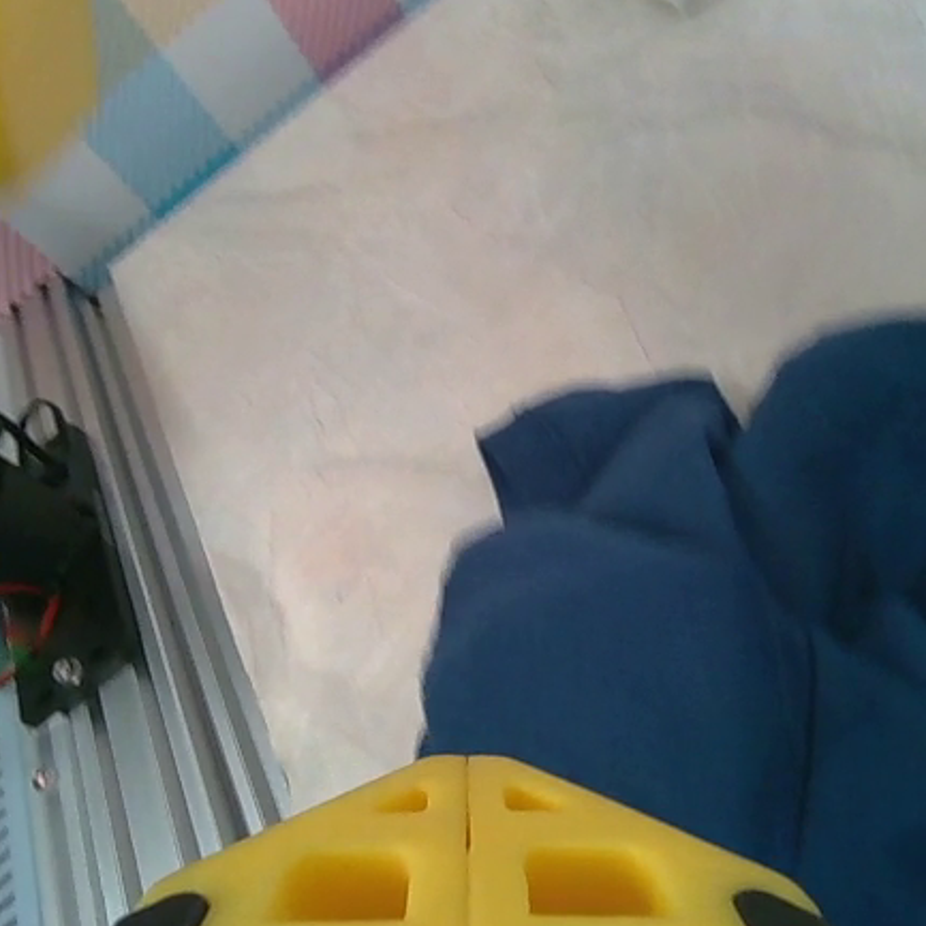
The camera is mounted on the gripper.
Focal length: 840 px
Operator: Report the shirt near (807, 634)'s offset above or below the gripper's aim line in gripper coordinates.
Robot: down 39 mm
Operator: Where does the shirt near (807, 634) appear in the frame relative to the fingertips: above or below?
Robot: above
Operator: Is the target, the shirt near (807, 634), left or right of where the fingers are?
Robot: right
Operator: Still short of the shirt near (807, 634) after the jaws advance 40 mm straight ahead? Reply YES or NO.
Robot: YES
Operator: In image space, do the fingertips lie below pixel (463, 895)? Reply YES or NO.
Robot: NO
